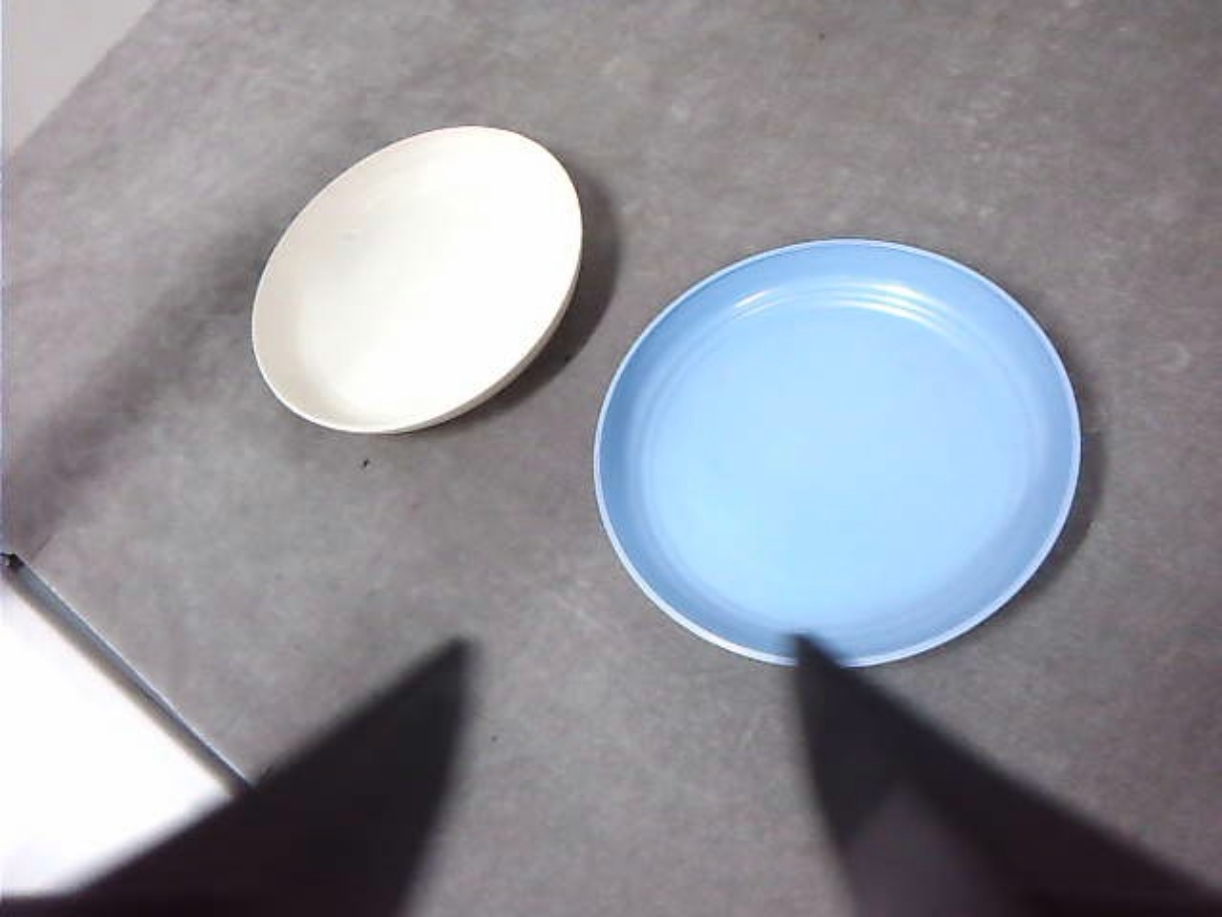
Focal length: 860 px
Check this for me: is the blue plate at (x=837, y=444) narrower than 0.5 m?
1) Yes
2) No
1
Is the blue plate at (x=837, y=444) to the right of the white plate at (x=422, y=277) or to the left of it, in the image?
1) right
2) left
1
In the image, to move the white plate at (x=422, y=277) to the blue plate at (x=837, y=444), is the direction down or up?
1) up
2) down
2
